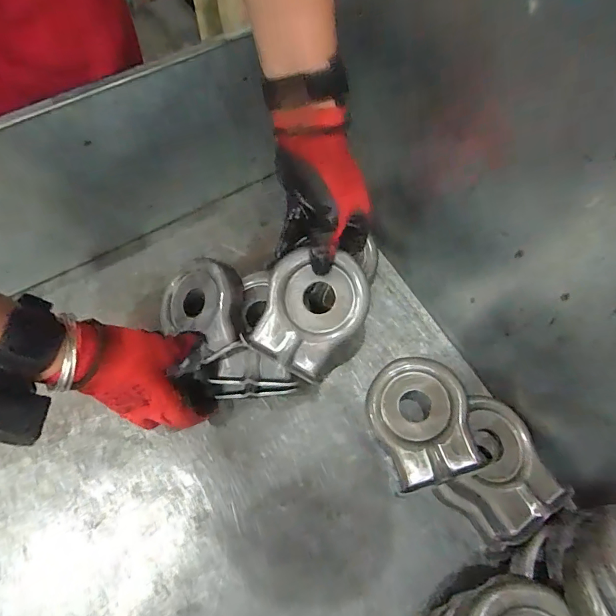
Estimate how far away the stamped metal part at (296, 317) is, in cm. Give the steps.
Opposite edges: (345, 252), (270, 359)
Real size ≈ 12.7 cm
Size in the image = √((345 - 270)² + (359 - 252)²) = 131 px
Focal length ≈ 410 px
Distance = focal length · real size / size in the image = 410 · 12.7 / 131 = 39.7 cm
